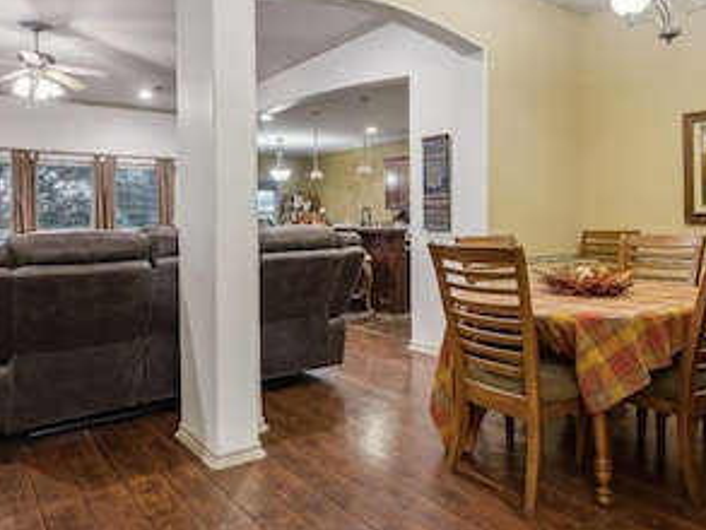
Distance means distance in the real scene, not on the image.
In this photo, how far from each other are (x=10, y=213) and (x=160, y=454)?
6087 millimetres

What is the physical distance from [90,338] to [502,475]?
203cm

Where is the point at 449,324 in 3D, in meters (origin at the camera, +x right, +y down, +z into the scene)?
(0.40, 0.23, 2.38)

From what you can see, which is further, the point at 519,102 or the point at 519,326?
the point at 519,102

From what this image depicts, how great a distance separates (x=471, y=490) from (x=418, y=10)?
280cm

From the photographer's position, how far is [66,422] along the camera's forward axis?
9.86 ft

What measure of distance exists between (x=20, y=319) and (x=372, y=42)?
3620mm

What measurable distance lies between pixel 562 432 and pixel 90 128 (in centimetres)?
727

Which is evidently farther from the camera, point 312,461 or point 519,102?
point 519,102

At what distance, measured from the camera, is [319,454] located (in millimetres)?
2633

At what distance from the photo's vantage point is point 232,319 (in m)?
2.49

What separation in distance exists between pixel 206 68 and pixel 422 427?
2039 millimetres

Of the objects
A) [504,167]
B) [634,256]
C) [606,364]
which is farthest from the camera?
[504,167]

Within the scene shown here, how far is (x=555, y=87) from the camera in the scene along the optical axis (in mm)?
4471

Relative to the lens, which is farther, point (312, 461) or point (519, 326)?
point (312, 461)

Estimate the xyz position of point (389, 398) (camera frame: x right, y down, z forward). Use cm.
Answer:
(21, 77, 341)

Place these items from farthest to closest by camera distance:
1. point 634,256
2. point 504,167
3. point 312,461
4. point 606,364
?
point 504,167 > point 634,256 > point 312,461 > point 606,364

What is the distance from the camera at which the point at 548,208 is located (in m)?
4.47

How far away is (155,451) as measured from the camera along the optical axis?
267cm

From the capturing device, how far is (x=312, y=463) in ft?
8.31

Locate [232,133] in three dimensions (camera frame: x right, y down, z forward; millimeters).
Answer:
(-532, -585, 2412)

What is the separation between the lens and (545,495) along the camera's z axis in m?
2.26

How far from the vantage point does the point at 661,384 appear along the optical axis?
7.38ft
